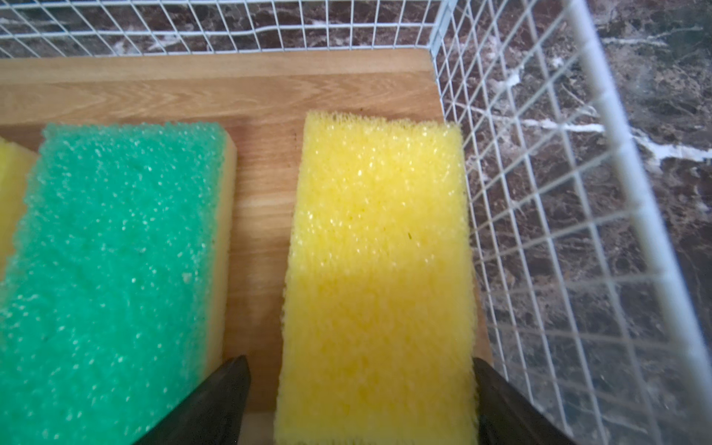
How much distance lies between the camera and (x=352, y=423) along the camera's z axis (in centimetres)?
7.8

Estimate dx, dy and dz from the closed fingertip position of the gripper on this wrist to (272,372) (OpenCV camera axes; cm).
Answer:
(-3.2, 0.4, 0.8)

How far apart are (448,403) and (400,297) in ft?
0.112

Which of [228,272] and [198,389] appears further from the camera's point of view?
[228,272]

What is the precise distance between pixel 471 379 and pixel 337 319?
0.049 m

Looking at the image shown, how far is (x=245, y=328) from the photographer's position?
0.347ft

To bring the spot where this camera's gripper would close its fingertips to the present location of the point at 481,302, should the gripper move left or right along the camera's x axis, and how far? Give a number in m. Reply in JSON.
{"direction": "right", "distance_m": 0.061}

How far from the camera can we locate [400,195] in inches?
3.93

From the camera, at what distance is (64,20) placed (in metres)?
0.123

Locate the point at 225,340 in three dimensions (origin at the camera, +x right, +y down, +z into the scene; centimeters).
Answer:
(-5.3, 4.3, 10.4)

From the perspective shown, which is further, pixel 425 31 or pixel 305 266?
pixel 425 31

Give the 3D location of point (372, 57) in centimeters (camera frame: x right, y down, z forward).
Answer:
(1.1, -9.4, 14.5)

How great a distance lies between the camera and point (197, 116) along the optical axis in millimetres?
130

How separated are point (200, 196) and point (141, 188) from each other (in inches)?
0.92

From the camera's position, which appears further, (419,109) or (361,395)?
(419,109)

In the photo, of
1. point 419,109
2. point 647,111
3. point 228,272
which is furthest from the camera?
point 647,111

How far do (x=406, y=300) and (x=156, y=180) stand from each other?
0.107 meters

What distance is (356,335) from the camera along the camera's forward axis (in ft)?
0.280

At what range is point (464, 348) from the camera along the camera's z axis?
86 mm

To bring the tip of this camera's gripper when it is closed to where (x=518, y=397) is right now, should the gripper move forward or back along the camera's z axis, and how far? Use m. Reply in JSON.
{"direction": "back", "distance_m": 0.022}

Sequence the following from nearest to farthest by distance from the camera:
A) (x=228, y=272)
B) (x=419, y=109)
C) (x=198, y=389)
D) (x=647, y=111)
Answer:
(x=198, y=389)
(x=228, y=272)
(x=419, y=109)
(x=647, y=111)

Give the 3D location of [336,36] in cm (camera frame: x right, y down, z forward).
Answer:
(-0.9, -10.5, 14.5)

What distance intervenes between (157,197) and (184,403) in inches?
2.78

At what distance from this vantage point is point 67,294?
0.286 ft

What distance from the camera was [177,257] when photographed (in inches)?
3.65

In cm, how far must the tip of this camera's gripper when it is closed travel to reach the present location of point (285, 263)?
5.0

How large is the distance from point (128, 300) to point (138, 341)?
0.014 m
